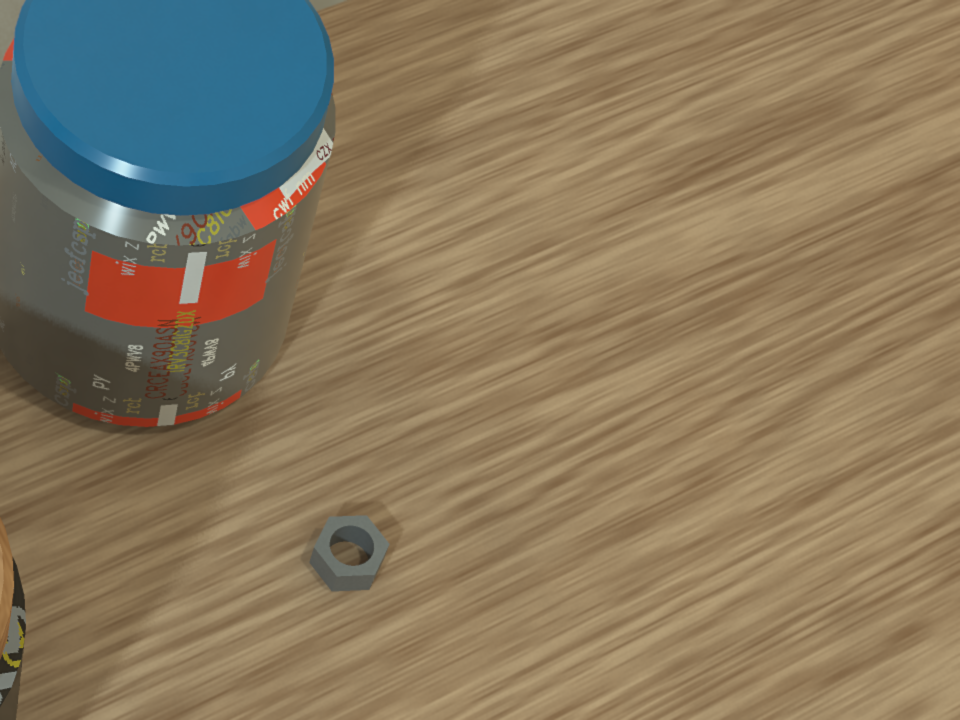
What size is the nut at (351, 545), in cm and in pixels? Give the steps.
Real size ≈ 2.0 cm
Endpoints: (331, 590), (366, 515)
Apparent size = √((366 - 331)² + (590 - 515)²) = 83 px
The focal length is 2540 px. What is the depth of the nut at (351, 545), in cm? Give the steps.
Depth = focal length × real size / apparent size = 2540 × 2.0 / 83 = 61.2 cm
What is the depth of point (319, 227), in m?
0.666
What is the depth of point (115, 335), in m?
0.583
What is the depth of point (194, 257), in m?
0.557
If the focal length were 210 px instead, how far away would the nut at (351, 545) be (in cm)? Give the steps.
Depth = focal length × real size / apparent size = 210 × 2.0 / 83 = 5.1 cm
